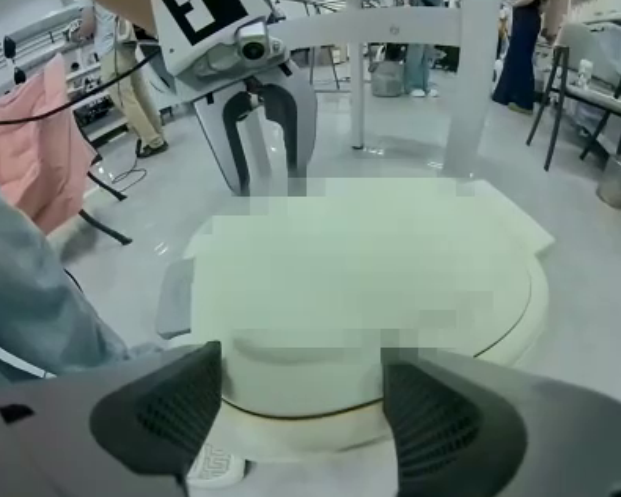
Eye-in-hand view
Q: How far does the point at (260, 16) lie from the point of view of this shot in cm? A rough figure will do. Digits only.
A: 13
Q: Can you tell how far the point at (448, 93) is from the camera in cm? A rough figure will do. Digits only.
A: 202
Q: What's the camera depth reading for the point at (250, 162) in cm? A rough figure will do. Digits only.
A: 63
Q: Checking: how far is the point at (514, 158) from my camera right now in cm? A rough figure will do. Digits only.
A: 103
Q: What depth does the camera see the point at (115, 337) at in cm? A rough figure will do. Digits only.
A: 39
